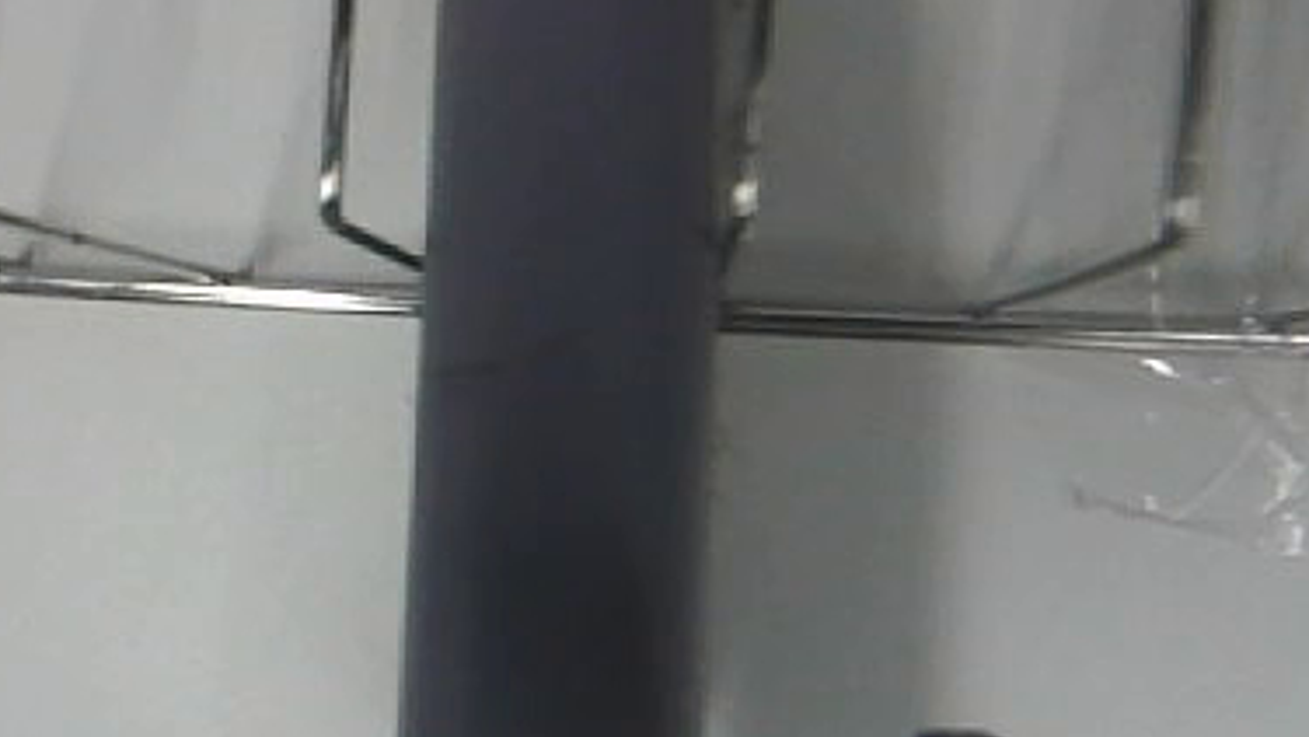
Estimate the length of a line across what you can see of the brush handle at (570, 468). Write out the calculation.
Real size ≈ 2.8 cm
Endpoints: (417, 463), (703, 473)
Size in pixels = √((703 − 417)² + (473 − 463)²) = 286 px
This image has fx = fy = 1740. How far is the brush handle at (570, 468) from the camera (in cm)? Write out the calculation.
Distance = focal length × real size ÷ size in pixels = 1740 × 2.8 ÷ 286 = 17.0 cm
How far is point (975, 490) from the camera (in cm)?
25.8
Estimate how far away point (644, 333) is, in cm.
17.0
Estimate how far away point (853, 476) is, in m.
0.261
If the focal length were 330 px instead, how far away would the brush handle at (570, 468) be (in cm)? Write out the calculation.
Distance = focal length × real size ÷ size in pixels = 330 × 2.8 ÷ 286 = 3.2 cm
